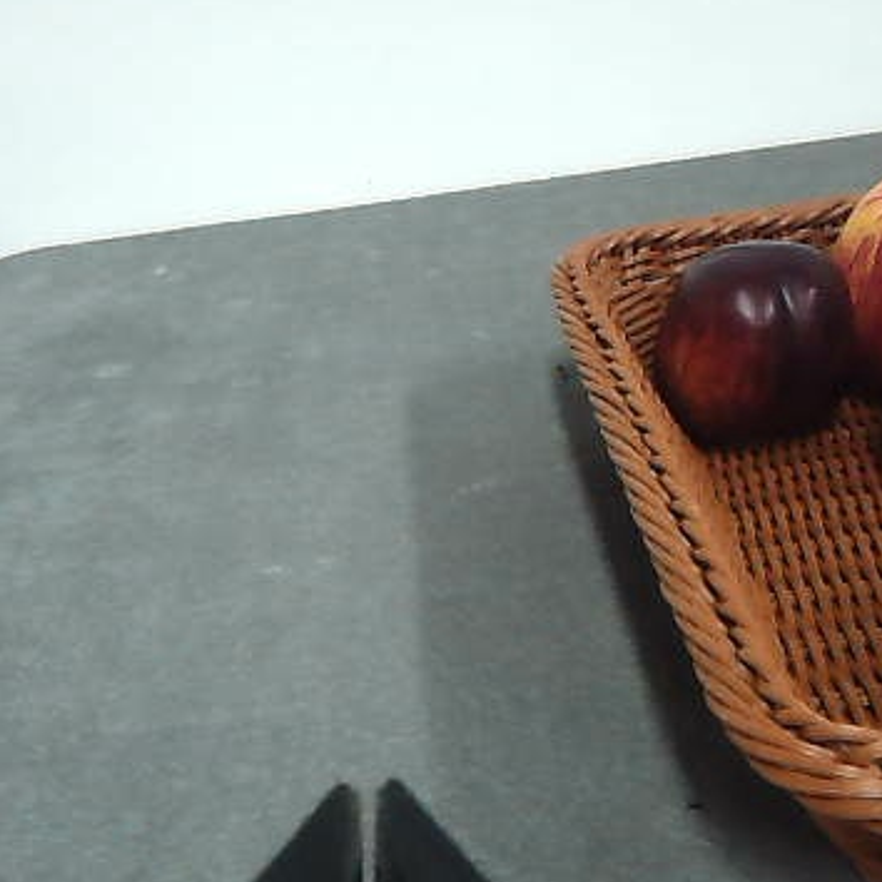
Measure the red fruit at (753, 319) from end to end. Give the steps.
Physical span ≈ 6.2 cm
Edge pixels: (753, 242), (753, 437)
Span in pixels = 437 − 242 = 195 px
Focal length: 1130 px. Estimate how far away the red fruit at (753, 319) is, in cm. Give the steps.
Depth = focal length × physical span / span in pixels = 1130 × 6.2 / 195 = 35.9 cm
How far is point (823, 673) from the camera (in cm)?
28.4
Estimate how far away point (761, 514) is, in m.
0.345
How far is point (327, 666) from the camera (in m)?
0.329
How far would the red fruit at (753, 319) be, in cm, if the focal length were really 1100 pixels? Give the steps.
Depth = focal length × physical span / span in pixels = 1100 × 6.2 / 195 = 35.0 cm
